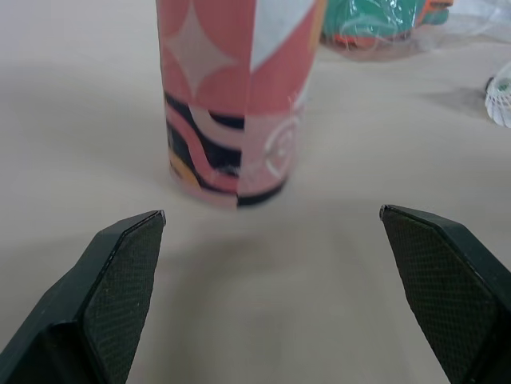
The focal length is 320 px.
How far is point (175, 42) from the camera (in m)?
0.114
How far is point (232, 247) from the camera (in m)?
0.126
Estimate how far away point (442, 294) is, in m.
0.072
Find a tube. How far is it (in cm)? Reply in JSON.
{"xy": [235, 96], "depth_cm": 11.8}
